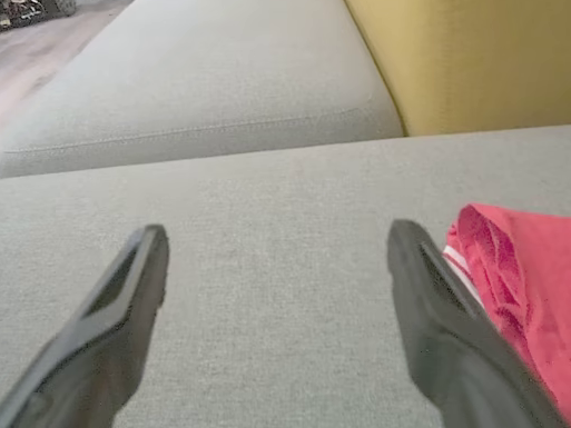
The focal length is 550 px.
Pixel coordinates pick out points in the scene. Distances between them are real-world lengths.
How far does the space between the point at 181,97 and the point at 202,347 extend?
0.495m

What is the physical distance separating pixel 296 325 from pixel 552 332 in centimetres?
12.9

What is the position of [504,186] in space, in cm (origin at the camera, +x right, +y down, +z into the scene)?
(16.1, -2.1, 40.8)

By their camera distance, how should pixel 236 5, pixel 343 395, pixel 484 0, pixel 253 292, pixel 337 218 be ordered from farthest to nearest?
pixel 236 5 > pixel 484 0 > pixel 337 218 > pixel 253 292 > pixel 343 395

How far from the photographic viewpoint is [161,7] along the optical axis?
1.168 meters

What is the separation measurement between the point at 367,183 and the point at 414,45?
0.304 meters

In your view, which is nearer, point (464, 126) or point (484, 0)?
point (484, 0)

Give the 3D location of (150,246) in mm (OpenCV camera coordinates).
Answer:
(-25, 6, 101)

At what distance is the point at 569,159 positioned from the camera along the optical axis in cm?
43.9

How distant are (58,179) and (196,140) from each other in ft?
0.668

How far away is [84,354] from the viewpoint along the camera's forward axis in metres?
0.078

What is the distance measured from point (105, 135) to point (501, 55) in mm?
484

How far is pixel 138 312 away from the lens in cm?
8.9

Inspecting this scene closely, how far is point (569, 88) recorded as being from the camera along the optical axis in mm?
604

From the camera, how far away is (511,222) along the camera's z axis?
290mm

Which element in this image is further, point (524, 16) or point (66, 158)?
point (66, 158)

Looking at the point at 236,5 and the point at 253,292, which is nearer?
the point at 253,292

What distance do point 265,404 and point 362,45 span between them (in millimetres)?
758

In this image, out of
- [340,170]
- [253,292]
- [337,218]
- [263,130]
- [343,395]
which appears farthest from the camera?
[263,130]

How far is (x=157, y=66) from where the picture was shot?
81.4cm

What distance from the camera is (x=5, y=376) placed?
0.303 meters

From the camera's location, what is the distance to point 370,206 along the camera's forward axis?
0.401m

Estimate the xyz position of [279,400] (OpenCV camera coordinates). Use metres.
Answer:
(-0.003, 0.092, 0.272)
